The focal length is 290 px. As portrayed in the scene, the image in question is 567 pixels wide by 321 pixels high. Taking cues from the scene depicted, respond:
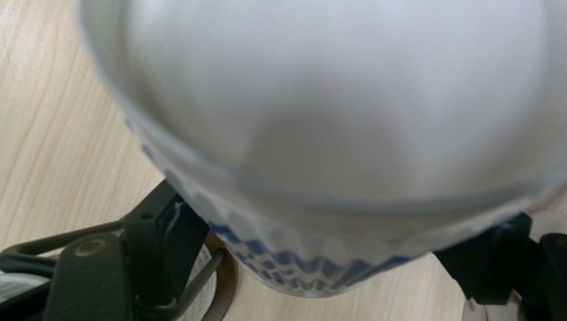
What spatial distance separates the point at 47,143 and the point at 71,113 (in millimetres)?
30

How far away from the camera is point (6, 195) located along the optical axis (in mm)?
225

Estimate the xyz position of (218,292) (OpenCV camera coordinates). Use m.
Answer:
(-0.047, 0.095, 0.210)

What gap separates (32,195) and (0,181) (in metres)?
0.027

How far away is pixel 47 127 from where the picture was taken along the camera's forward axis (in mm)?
230

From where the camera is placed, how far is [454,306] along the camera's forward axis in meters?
0.228

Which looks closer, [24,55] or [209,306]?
[209,306]

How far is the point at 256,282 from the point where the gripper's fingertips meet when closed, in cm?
14.6

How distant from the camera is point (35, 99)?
0.761ft

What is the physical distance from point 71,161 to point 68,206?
3.6 centimetres

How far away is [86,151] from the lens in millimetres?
229

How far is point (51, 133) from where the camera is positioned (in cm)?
23.0

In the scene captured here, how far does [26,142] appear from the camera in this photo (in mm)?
229

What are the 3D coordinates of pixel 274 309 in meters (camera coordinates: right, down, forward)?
(-0.007, 0.115, 0.224)

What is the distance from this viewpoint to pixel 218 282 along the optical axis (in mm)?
210

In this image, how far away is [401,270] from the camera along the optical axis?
0.752ft

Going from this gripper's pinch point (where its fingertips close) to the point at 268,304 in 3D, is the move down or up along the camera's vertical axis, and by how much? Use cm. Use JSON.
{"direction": "down", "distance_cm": 10.4}

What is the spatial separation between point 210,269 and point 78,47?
8.41 inches

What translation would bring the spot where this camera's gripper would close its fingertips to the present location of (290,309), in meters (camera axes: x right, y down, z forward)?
(-0.004, 0.108, 0.111)

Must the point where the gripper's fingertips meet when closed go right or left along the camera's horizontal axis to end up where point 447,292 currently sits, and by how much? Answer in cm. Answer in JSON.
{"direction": "right", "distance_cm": 12.0}

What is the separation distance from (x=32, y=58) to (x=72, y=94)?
0.045 m

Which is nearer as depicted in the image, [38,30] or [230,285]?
[230,285]

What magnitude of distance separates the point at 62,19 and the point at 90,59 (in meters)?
0.043

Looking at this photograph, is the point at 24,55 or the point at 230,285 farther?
the point at 24,55

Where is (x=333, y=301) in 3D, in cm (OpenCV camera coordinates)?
(3.9, 11.0, 22.6)
